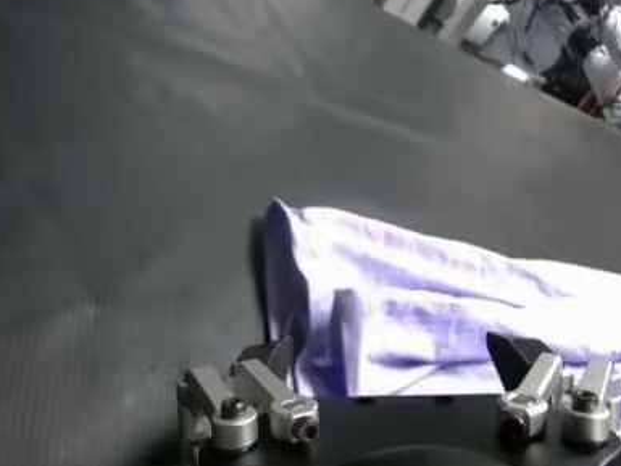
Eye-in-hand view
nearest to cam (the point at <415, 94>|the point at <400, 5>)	the point at <415, 94>
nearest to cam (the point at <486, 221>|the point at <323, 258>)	the point at <323, 258>
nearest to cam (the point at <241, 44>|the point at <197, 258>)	the point at <197, 258>
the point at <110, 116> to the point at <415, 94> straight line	11.1 in
